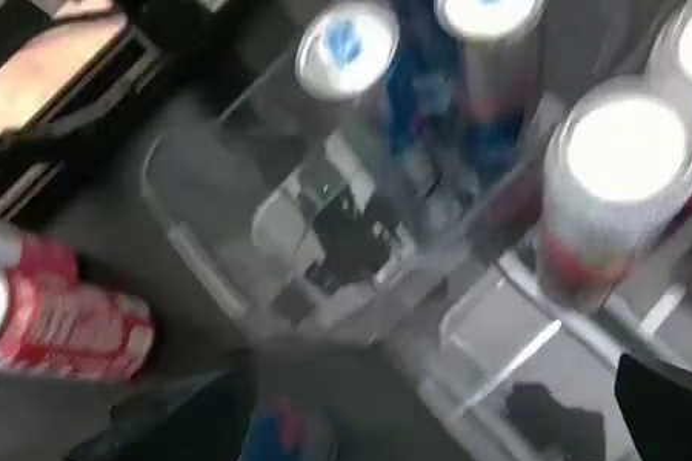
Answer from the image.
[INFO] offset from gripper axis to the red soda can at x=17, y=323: left by 22.3 centimeters and down by 6.7 centimeters
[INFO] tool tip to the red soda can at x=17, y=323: 28.3 centimeters
